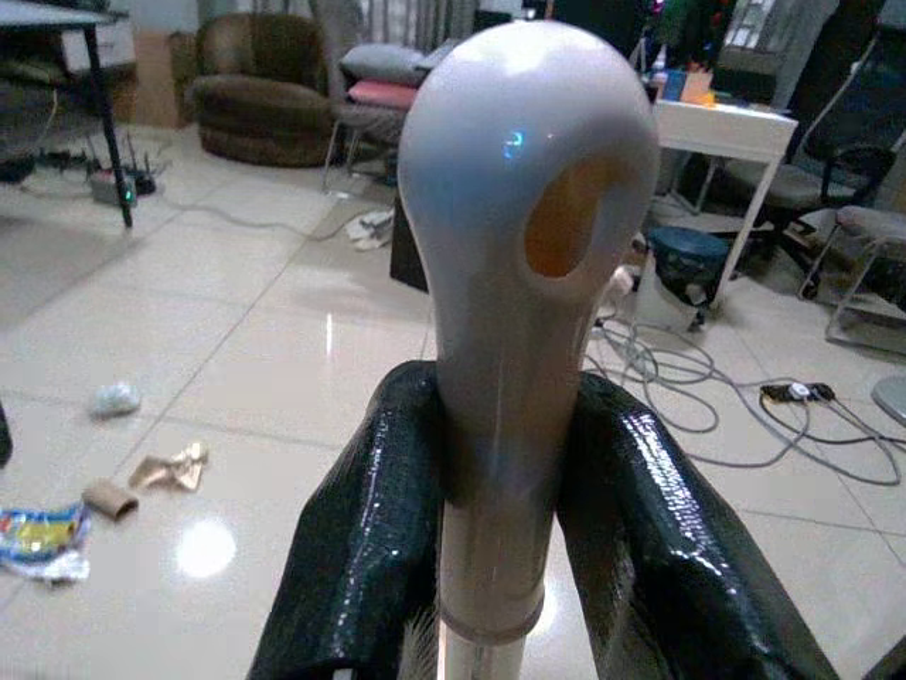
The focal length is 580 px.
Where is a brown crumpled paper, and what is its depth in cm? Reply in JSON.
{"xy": [170, 465], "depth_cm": 110.4}
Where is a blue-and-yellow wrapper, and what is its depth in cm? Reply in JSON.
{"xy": [40, 537], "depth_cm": 93.5}
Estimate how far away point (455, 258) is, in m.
0.066
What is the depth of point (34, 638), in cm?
82.4
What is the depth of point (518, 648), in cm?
12.0
